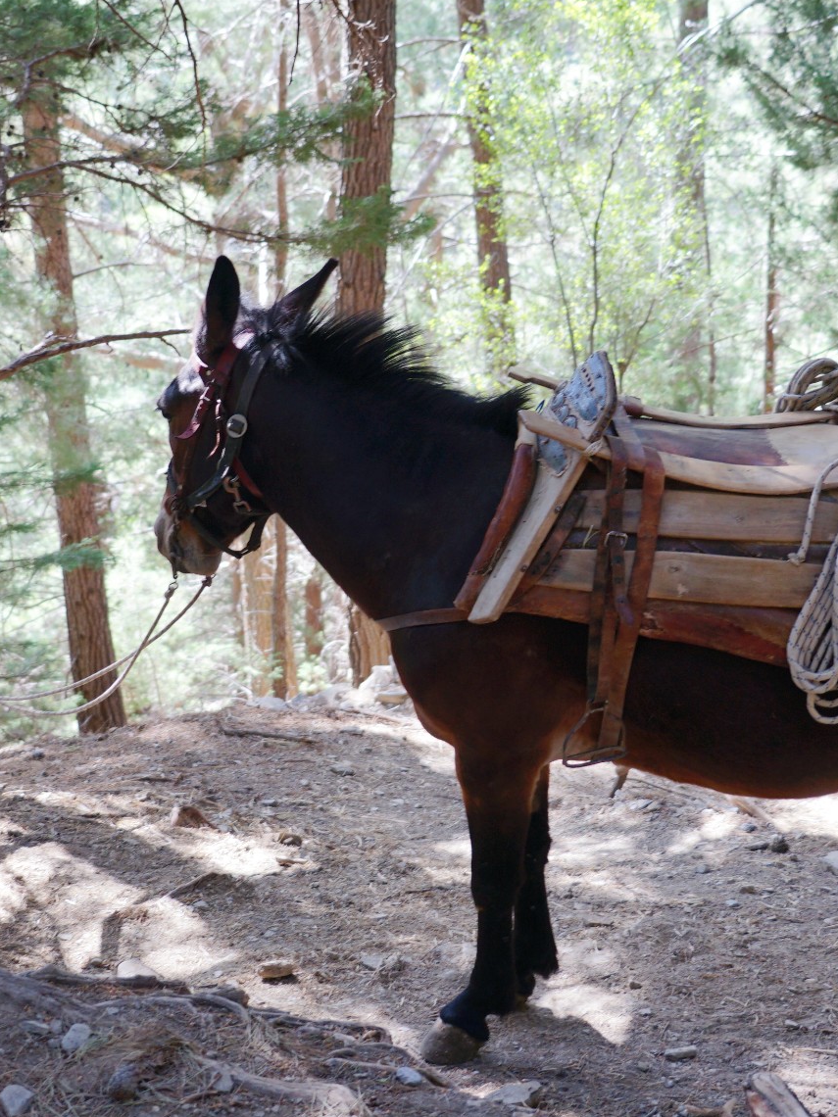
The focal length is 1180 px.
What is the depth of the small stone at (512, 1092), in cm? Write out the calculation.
Endpoints: (483, 1096), (540, 1093)
True size ≈ 14.4 cm
Size in the image = √((540 − 483)² + (1096 − 1093)²) = 57 px
Depth = focal length × true size / size in the image = 1180 × 14.4 / 57 = 298.1 cm
